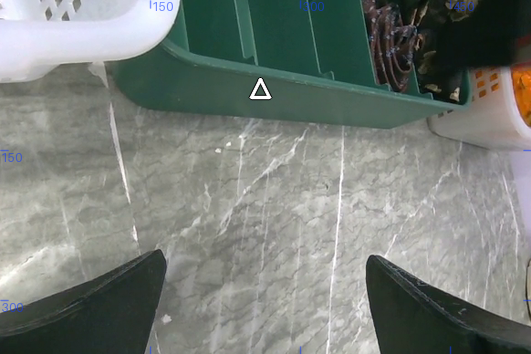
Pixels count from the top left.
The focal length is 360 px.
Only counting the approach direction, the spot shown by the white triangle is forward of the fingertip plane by 11.1 cm.
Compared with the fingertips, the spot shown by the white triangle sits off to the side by 0.6 cm to the left.
